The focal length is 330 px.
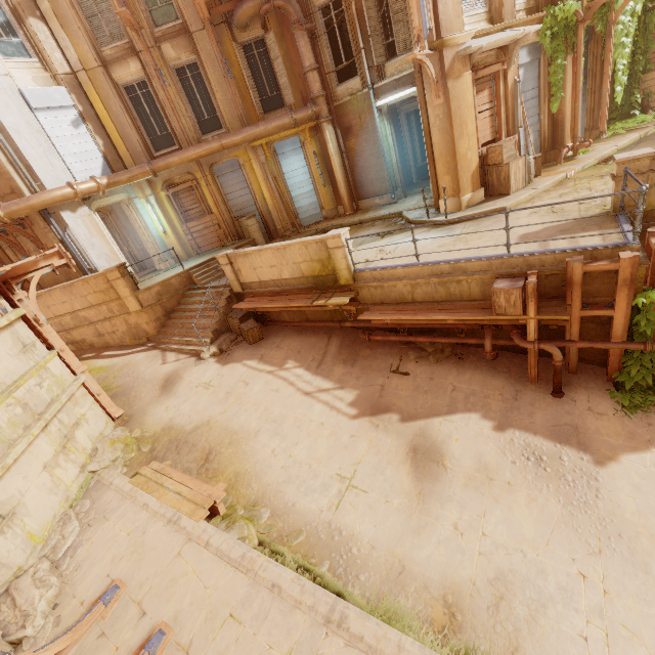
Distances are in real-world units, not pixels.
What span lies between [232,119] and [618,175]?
45.9 feet

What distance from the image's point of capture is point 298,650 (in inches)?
162

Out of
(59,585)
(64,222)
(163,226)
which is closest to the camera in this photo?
(59,585)

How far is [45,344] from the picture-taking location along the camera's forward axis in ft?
30.3

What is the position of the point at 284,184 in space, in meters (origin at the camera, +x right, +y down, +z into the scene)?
(-2.10, -6.89, 15.81)

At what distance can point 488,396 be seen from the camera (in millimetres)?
7785

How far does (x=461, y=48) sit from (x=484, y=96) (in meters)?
2.07

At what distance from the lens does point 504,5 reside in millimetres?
9656

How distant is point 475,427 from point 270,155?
14.1 m

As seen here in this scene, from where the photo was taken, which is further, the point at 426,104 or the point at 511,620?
the point at 426,104

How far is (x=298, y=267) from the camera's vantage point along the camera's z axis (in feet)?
33.8

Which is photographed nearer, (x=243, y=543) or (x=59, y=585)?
(x=243, y=543)

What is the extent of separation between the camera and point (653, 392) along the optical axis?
6.74m

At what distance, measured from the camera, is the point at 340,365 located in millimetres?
9812

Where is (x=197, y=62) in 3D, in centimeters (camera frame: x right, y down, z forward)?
(-545, -1104, 1367)

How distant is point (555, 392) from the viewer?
727 centimetres

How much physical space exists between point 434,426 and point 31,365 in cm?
970

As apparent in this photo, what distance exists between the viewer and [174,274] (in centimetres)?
1366

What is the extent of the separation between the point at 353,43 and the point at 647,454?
15.7 metres

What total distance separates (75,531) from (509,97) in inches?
658

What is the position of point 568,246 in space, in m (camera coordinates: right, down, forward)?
(4.97, -1.68, 6.75)

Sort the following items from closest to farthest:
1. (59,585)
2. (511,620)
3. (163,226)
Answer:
(511,620) < (59,585) < (163,226)

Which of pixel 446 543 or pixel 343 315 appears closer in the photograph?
pixel 446 543
